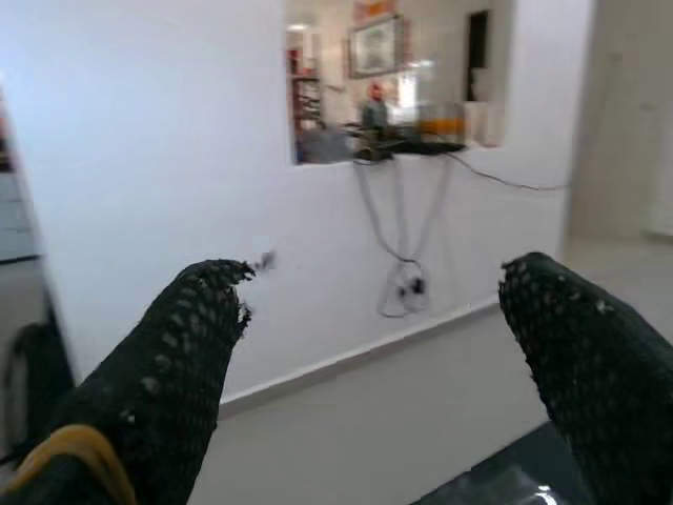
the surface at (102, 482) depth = 60 mm
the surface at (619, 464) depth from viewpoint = 64 mm
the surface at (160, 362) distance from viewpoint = 68 mm
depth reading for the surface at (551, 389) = 81 mm
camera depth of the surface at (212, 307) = 82 mm
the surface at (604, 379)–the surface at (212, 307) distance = 69 mm
